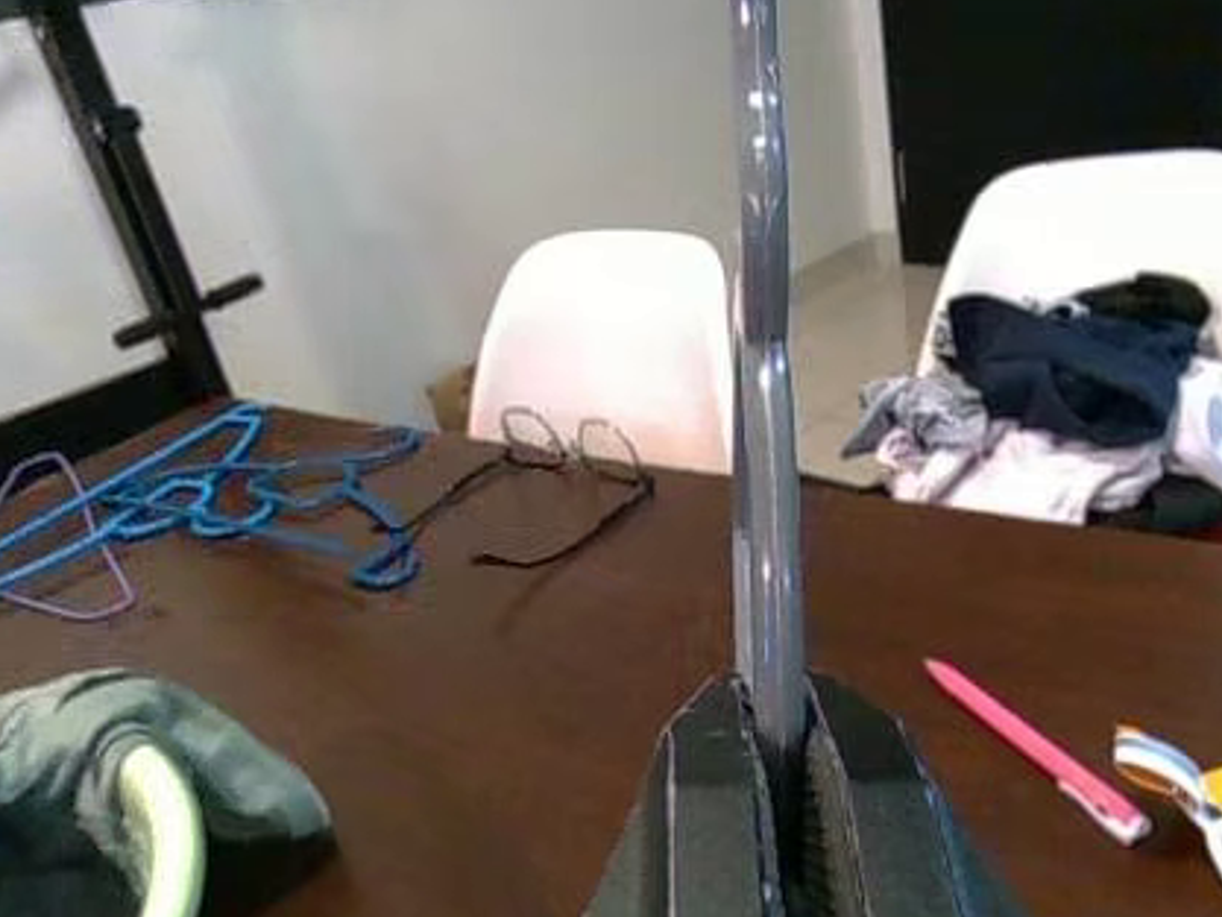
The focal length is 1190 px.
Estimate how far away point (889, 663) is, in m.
0.543
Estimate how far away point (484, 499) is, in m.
0.796
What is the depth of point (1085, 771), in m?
0.456
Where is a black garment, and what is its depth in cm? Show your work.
Position in the image: (1091, 376)
Edges: (950, 358), (1177, 387)
Span in the image = √((1177 - 950)² + (387 - 358)²) = 229 px
Real span ≈ 19.0 cm
Distance from the camera = focal length · real span / span in the image = 1190 · 19.0 / 229 = 98.7 cm
